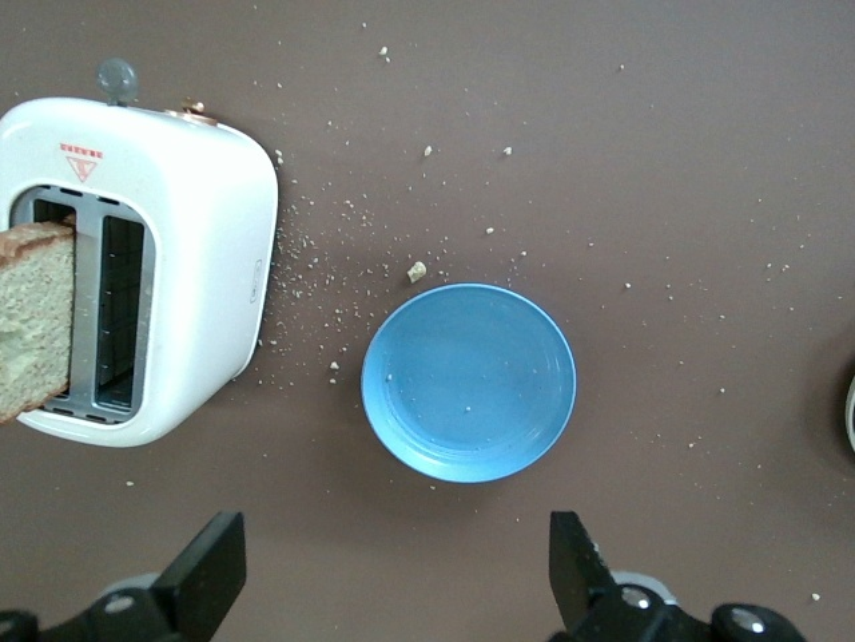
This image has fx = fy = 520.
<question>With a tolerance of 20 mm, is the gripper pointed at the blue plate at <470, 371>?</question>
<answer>No</answer>
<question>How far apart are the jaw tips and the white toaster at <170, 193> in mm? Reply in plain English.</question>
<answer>Around 241 mm, I'd say.</answer>
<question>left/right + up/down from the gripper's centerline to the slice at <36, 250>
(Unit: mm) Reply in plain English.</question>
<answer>Go 211 mm left and 94 mm up.</answer>
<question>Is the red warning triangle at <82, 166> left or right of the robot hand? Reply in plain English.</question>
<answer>Left, no doubt.</answer>
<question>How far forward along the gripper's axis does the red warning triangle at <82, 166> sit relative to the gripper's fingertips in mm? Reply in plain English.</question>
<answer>Around 142 mm to go.</answer>
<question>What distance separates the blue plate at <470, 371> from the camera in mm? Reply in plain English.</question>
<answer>It's roughly 490 mm from the lens.</answer>
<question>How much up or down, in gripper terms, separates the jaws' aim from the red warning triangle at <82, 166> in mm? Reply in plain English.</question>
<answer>142 mm up in the wrist view.</answer>
